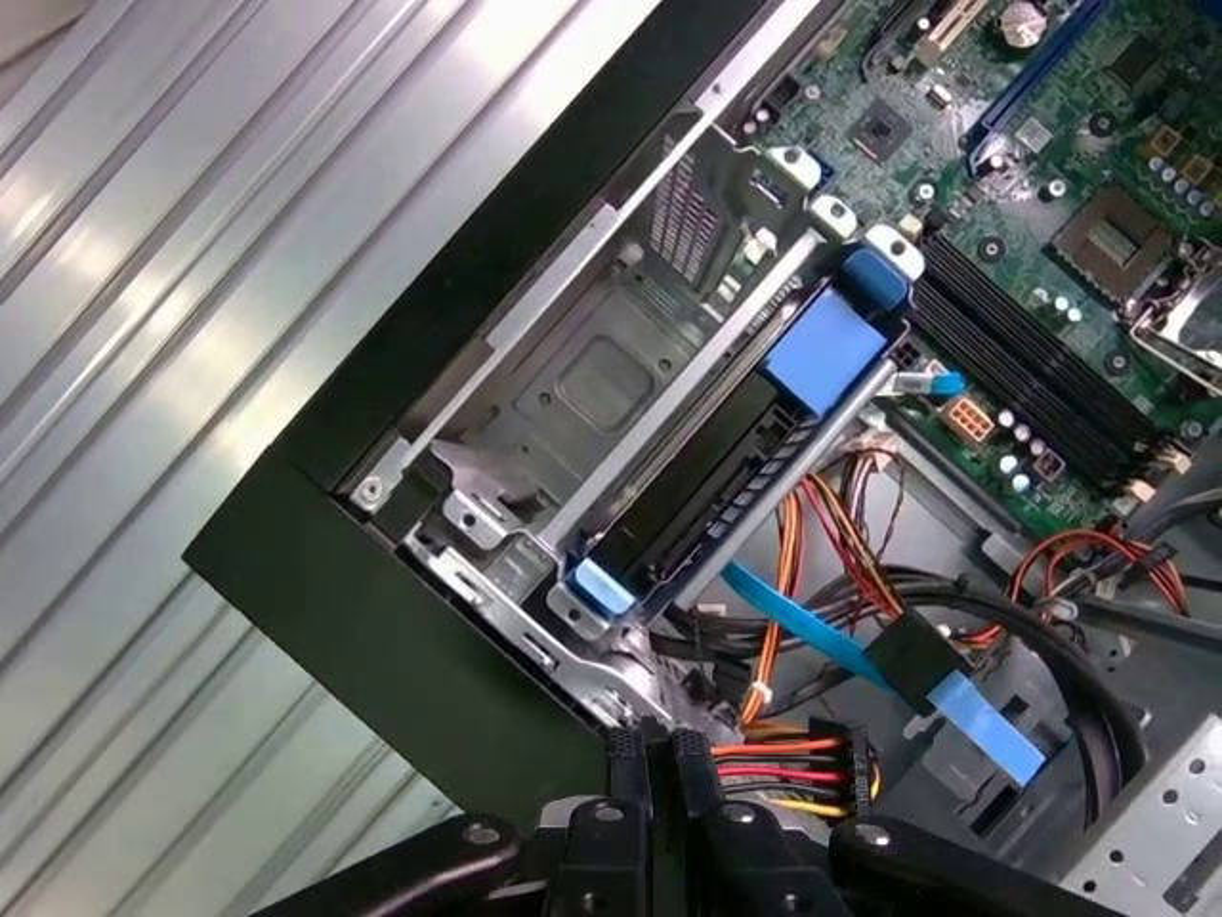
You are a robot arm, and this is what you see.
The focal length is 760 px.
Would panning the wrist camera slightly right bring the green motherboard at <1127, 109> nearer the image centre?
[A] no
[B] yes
[B]
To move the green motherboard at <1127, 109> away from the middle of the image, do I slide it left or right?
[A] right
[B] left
[A]
